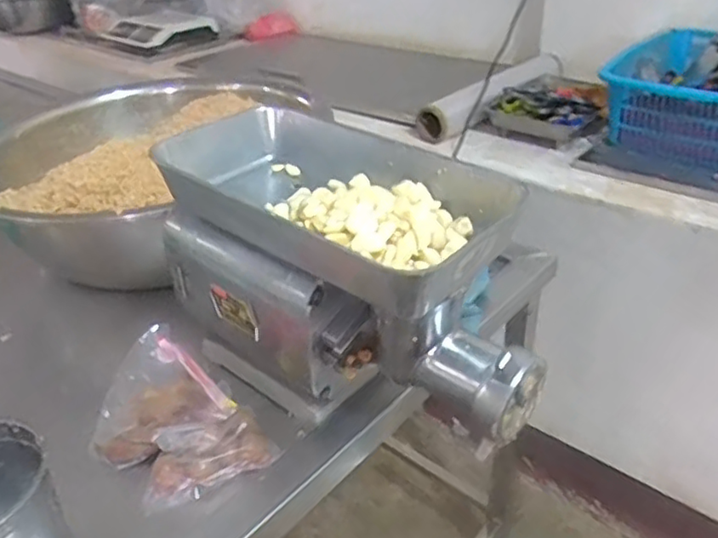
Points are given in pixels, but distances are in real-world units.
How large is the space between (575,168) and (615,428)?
55.8 centimetres

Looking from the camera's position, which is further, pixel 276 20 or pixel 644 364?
pixel 276 20

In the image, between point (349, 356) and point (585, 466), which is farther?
point (585, 466)

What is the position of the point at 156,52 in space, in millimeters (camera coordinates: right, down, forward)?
(-701, -748, 2194)

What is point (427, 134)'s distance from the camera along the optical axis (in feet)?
4.974

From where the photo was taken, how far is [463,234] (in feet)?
2.086

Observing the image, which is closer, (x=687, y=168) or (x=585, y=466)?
(x=687, y=168)

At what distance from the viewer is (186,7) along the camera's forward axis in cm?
250.9

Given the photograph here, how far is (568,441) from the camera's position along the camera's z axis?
5.052ft

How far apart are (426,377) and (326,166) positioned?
11.04 inches

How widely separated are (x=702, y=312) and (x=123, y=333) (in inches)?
39.01

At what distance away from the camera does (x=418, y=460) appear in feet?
4.786

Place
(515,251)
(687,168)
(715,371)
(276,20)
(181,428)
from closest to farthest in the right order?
(181,428) < (515,251) < (715,371) < (687,168) < (276,20)

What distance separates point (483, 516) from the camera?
4.491ft

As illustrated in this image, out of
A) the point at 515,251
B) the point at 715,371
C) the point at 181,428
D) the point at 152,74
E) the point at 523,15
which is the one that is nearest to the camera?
the point at 181,428

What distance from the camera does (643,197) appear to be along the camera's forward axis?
1.195m

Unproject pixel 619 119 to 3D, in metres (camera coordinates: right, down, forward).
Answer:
(0.541, -0.310, 1.317)

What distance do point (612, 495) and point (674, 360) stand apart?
463mm

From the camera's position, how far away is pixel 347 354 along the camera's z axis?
65.4 centimetres

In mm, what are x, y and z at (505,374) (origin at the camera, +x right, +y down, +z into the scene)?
(131, 95, 567)

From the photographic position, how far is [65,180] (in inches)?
37.98

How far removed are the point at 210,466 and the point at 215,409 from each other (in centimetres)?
6.2

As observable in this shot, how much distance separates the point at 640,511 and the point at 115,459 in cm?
124.0
